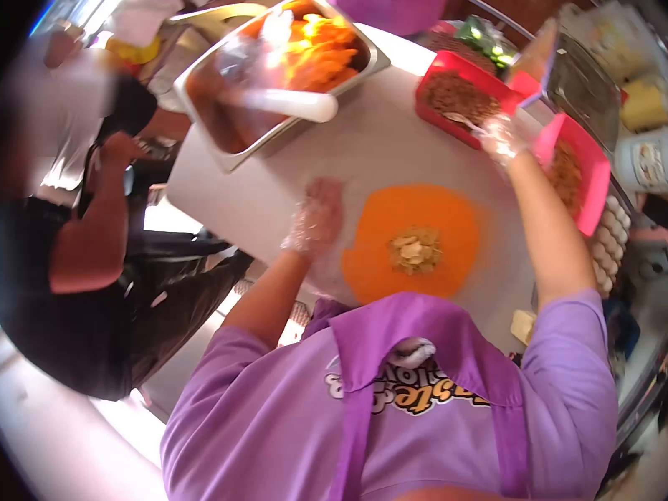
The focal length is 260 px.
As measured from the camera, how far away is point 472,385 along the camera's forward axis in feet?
0.564

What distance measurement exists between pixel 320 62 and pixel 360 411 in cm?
45.4

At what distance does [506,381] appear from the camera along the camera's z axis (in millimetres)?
169

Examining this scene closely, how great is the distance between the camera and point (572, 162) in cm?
35.8

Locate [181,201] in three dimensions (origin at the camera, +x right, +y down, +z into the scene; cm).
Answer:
(-36.8, -11.8, 53.2)

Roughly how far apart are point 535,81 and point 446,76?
0.485 m

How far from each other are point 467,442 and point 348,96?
56.5 cm

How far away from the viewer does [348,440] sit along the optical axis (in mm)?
148

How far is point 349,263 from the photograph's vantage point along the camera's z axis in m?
0.500

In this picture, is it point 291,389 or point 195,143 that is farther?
point 195,143

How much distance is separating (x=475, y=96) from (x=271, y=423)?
0.619 metres

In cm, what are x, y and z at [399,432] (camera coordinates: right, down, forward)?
(4.5, 13.4, 14.9)

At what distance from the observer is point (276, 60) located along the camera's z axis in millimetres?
337

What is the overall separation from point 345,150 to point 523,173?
1.059 ft

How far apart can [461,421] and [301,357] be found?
6.17 inches

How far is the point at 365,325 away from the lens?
26.3cm

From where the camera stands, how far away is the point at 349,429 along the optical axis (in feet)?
0.512

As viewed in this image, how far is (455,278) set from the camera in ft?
1.611

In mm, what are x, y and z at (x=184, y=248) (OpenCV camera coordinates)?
(-576, -10, 863)
